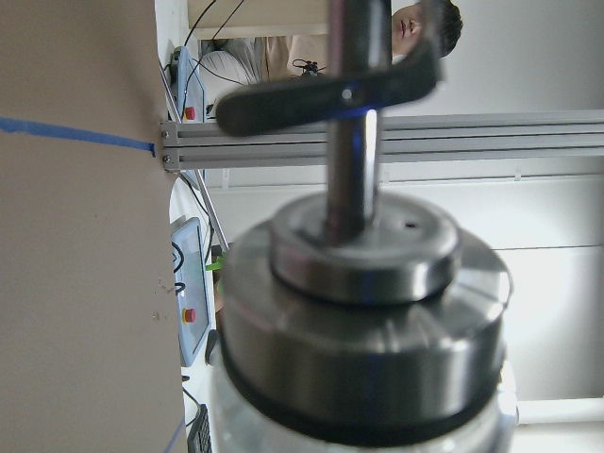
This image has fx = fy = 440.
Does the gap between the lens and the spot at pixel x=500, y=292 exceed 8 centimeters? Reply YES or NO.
YES.
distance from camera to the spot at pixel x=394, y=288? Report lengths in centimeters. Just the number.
12.5
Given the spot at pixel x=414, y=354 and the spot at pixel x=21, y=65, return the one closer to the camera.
spot at pixel x=414, y=354
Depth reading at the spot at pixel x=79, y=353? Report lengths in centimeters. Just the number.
37.5
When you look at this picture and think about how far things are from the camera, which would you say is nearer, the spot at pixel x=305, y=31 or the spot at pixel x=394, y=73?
spot at pixel x=394, y=73
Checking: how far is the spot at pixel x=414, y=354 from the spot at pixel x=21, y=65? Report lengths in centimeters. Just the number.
33.5
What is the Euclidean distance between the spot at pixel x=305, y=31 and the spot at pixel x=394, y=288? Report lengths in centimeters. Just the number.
123.3
